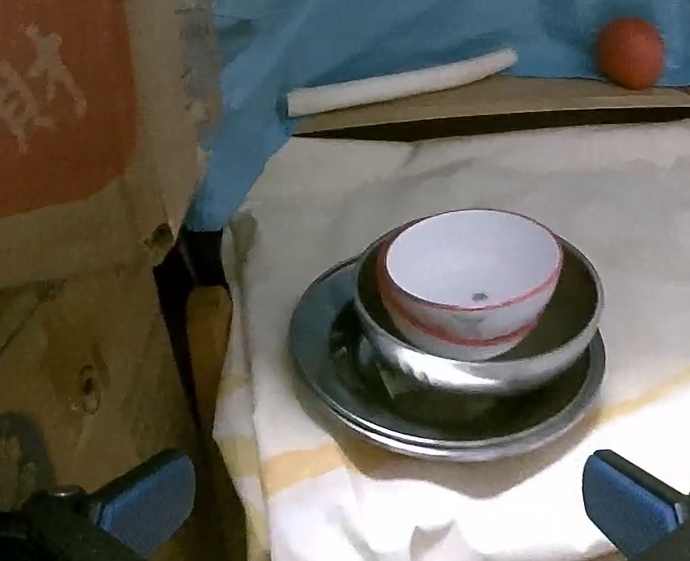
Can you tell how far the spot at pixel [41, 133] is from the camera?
Looks like 11.2 centimetres.

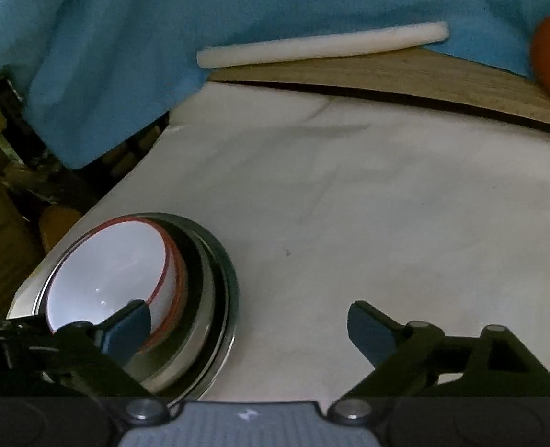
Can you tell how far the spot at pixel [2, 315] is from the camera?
Looks like 24.5 centimetres.

